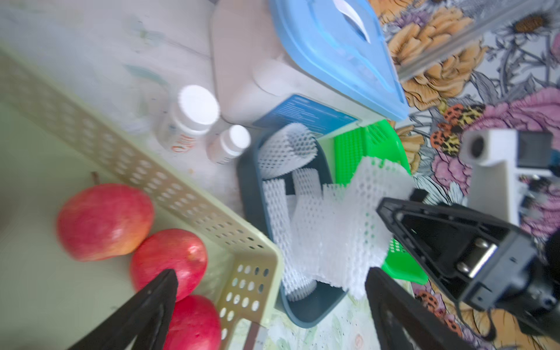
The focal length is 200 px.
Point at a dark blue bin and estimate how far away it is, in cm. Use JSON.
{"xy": [306, 311], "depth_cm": 25.5}
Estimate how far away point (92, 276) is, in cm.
17.2
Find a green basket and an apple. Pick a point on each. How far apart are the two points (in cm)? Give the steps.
Green basket: at (351, 150), depth ~ 45.6 cm
Apple: at (106, 218), depth ~ 14.7 cm
Difference across the image ~ 31.4 cm
Depth difference = 45.6 - 14.7 = 30.9 cm
Straight-line distance = sqrt(difference across the image**2 + depth difference**2) = sqrt(31.4**2 + 30.9**2) = 44.1 cm
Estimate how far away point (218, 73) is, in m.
0.304
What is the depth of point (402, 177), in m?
0.228
